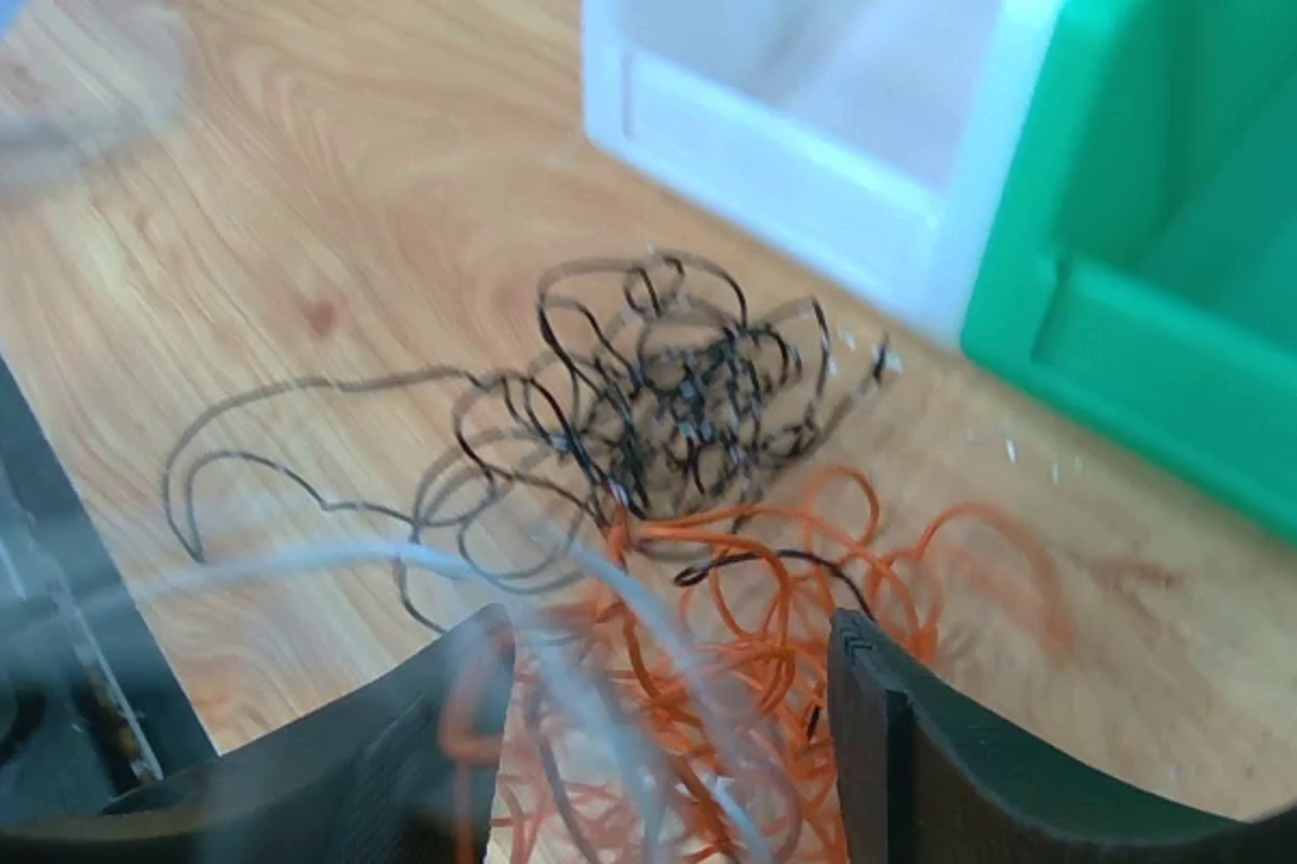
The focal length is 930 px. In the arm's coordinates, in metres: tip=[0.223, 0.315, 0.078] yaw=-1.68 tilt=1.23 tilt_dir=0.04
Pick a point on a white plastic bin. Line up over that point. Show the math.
White plastic bin: at (880, 166)
Where the gripper would land: (799, 688)
Error right in the picture ≈ 0.035 m
Error up in the picture ≈ 0.097 m
Picture right, in the arm's axes = (cos(yaw), sin(yaw)) = (cos(-1.68), sin(-1.68)) = (-0.109, -0.994)
Picture up, in the arm's axes = (-sin(yaw), cos(yaw)) = (0.994, -0.109)
Move = error right × picture right + error up × picture up = 0.035 × (-0.109, -0.994) + 0.097 × (0.994, -0.109) = (0.093, -0.045) m
Goal = tip + move = (0.223, 0.315) + (0.093, -0.045) = (0.316, 0.270) m
Length of the move = √(0.093² + (-0.045)²) = 0.103 m
Already lined up (within 0.02 m)? 0.103 ≥ 0.02, so no
